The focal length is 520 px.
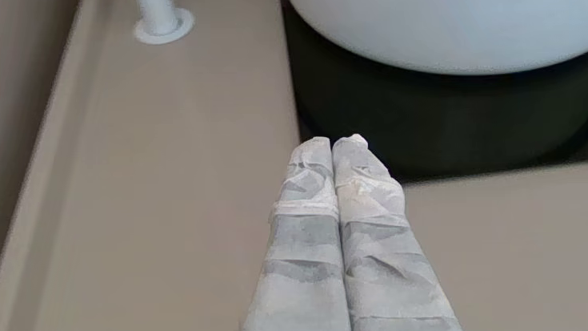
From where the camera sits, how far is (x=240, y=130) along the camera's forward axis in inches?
15.91

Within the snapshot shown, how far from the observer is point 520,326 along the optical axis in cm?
29.2

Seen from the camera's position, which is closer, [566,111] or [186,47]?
[566,111]

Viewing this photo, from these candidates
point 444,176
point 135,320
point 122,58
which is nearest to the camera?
point 135,320

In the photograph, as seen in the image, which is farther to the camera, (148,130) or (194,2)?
(194,2)

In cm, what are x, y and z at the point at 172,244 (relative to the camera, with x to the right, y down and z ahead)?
(-8.0, 5.2, 34.3)

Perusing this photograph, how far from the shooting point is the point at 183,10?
520mm

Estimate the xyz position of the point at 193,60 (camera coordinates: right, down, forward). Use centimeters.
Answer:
(-8.9, -9.2, 46.6)

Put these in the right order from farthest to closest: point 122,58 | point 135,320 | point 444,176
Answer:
point 122,58, point 444,176, point 135,320

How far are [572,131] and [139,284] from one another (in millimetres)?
314

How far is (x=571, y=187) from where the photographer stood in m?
0.347

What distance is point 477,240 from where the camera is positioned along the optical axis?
0.328 m

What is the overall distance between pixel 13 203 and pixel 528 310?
0.364 meters

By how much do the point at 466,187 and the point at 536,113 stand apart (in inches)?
3.50

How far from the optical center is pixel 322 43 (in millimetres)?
462

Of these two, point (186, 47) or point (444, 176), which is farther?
point (186, 47)

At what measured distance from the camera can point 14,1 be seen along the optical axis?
1.463ft

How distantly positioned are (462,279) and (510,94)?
0.164 meters

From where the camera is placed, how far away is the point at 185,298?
0.318 metres

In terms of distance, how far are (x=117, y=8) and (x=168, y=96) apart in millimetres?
156

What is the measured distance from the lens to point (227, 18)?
50.5 centimetres

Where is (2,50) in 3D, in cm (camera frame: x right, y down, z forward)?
(-23.1, -9.1, 41.7)

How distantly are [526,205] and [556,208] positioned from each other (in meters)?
0.018
